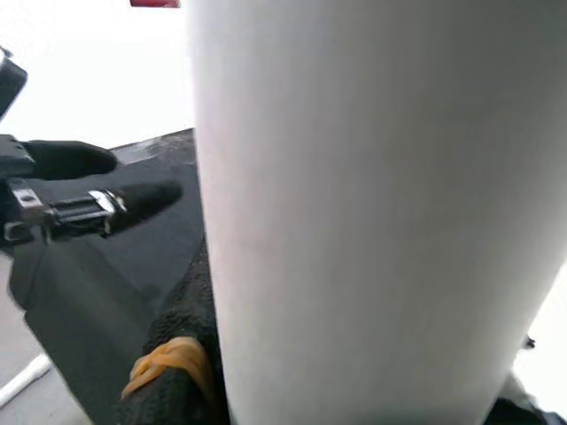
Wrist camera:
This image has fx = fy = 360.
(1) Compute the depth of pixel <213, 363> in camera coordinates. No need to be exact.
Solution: 0.06 m
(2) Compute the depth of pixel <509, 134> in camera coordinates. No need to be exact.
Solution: 0.04 m
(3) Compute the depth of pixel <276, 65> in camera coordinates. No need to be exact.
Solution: 0.04 m
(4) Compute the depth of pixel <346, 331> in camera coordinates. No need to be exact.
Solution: 0.05 m
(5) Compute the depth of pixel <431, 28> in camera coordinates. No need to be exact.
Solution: 0.04 m
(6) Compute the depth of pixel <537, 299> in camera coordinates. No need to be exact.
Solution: 0.06 m
